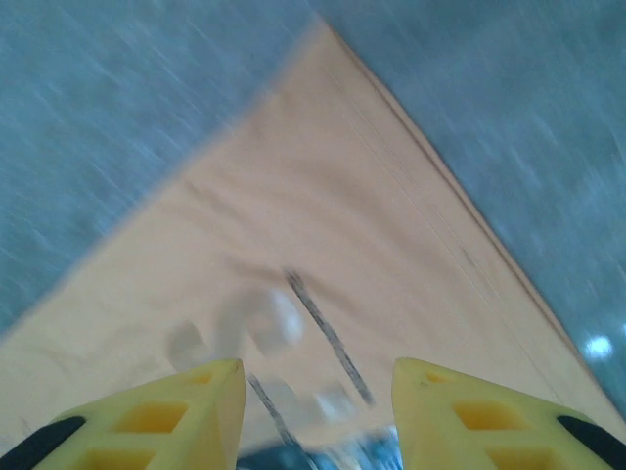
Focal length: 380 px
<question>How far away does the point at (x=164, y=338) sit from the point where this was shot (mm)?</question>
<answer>Roughly 243 mm.</answer>
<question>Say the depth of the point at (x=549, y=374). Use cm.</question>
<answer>Around 17.1 cm.</answer>
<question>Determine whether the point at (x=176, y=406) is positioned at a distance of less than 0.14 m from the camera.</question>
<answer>Yes.</answer>
